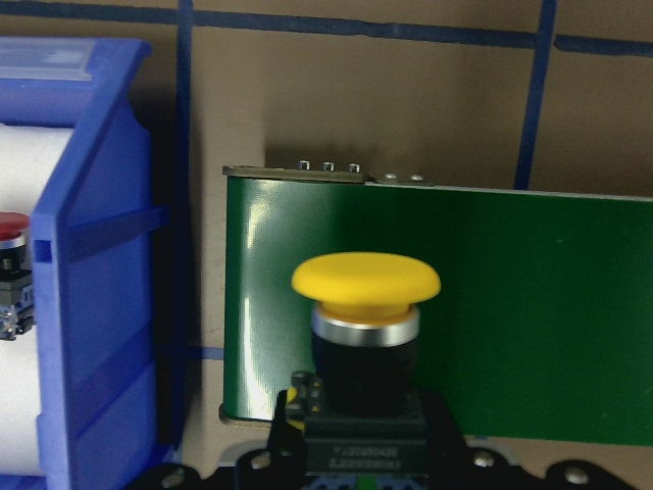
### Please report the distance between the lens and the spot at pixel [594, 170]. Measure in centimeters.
Looks like 32.6 centimeters.

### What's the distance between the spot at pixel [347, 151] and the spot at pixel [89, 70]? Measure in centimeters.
It's about 16.4 centimeters.

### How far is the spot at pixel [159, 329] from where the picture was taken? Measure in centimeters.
Around 36.1 centimeters.

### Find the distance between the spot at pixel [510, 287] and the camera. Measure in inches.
Roughly 10.8 inches from the viewpoint.

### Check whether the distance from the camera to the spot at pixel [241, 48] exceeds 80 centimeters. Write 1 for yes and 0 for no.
0

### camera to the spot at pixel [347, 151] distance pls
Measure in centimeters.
I'd estimate 33.0 centimeters.

